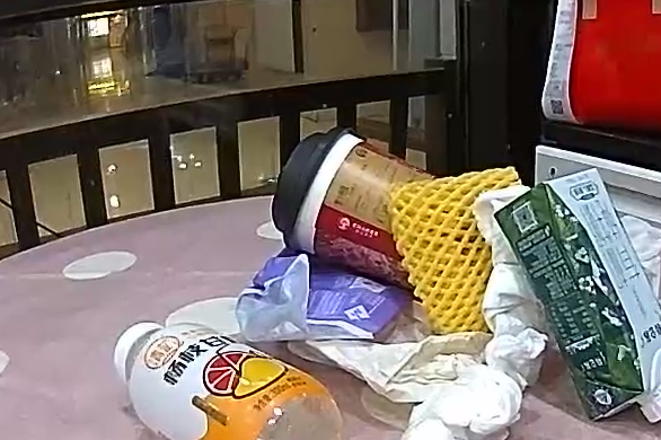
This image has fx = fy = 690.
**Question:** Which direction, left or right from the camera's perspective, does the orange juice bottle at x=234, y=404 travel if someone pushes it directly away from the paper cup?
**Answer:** left

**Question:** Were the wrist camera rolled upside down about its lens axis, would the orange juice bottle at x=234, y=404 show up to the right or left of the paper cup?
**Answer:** right

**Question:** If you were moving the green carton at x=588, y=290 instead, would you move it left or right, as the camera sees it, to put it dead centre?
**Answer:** left

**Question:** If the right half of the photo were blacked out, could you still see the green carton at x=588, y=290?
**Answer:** no

